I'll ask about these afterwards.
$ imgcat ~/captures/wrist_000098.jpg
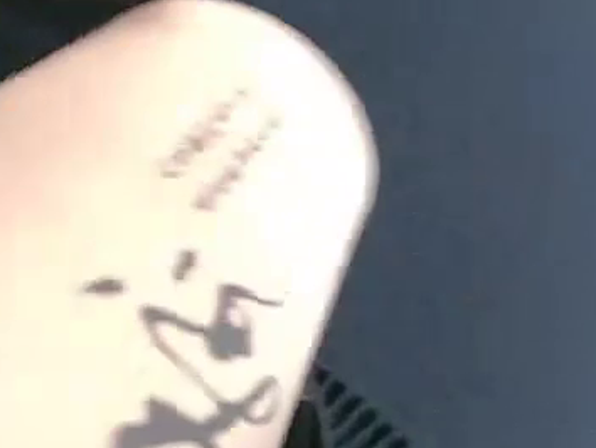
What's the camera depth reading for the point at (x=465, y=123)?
246 mm
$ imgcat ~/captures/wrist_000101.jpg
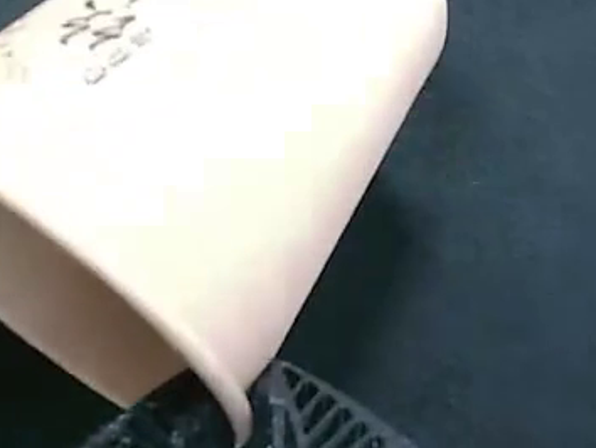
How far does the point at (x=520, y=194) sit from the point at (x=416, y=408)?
71 mm
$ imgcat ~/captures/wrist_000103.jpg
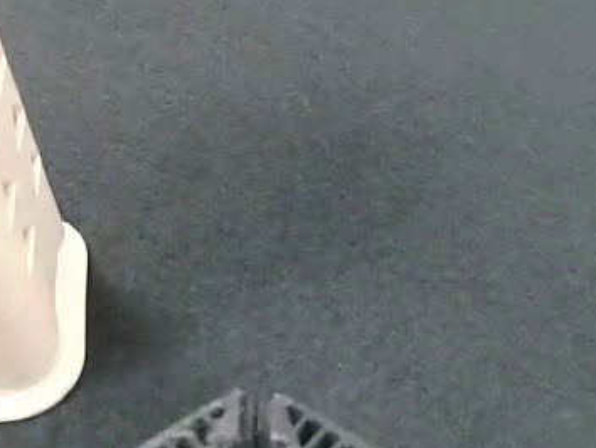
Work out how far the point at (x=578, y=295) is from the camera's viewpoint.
227 mm
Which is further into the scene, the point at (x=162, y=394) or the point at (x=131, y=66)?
the point at (x=131, y=66)
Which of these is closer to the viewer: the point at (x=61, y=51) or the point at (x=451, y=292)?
the point at (x=451, y=292)
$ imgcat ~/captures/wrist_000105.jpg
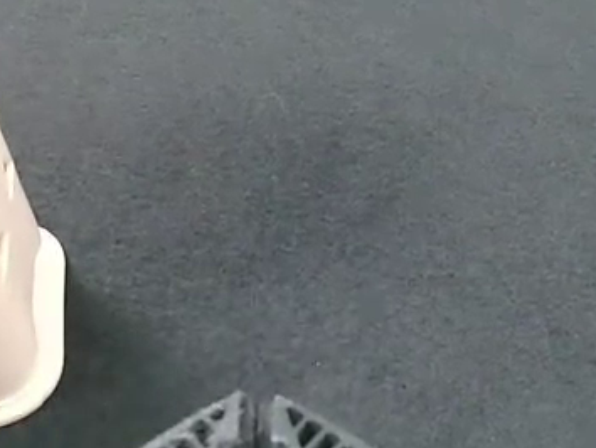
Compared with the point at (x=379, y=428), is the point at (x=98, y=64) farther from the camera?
yes
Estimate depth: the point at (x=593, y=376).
209 mm
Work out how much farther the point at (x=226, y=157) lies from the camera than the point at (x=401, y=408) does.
66 mm
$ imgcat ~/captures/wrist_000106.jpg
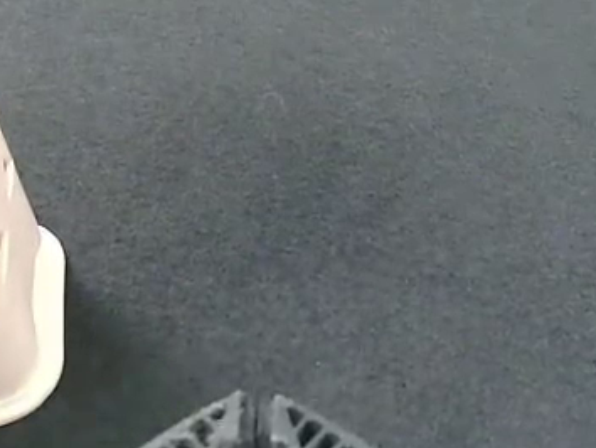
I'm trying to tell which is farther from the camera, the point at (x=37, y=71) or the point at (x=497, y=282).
the point at (x=37, y=71)
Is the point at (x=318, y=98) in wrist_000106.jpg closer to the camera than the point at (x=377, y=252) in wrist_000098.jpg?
no
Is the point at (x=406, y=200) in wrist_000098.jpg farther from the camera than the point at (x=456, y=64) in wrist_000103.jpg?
no
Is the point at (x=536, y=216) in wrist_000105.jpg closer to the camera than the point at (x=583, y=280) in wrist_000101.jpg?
no
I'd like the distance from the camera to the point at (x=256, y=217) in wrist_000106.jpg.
250 mm
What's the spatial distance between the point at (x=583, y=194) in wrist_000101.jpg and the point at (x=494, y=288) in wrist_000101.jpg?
43 mm
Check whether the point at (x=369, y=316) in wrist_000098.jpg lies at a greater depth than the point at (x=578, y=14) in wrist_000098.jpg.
no
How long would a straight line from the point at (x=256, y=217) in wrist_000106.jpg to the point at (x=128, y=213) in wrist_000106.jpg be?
42 mm
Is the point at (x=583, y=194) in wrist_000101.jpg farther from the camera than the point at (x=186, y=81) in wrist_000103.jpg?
no
